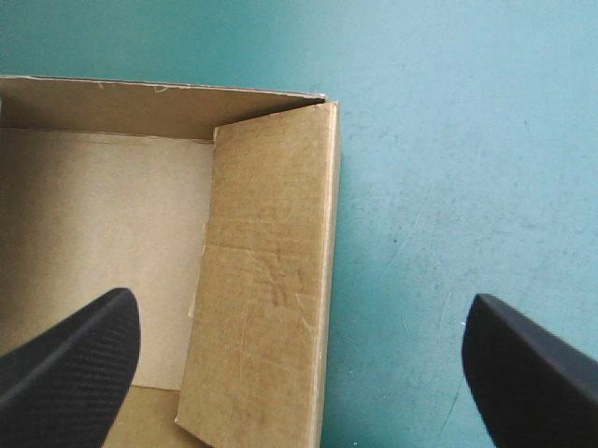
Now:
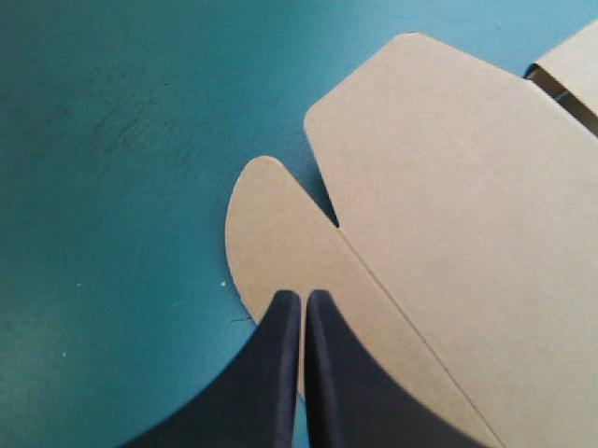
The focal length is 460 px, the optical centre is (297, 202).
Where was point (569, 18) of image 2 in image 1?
out of view
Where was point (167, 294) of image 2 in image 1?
out of view
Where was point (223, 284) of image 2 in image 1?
out of view
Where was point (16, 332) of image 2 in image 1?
out of view
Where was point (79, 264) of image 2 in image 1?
out of view
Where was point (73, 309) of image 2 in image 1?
out of view
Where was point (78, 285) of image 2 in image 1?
out of view
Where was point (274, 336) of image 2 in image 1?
on the gripper
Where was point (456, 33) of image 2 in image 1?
[546, 42]
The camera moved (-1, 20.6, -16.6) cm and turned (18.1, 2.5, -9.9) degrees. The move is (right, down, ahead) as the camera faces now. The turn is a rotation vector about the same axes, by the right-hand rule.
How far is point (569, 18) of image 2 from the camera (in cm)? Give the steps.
Match in image 1: out of view, so can't triangulate
Depth ≈ 50.3 cm
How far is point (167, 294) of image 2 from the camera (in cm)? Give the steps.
Match in image 1: out of view, so can't triangulate
Depth ≈ 38.7 cm
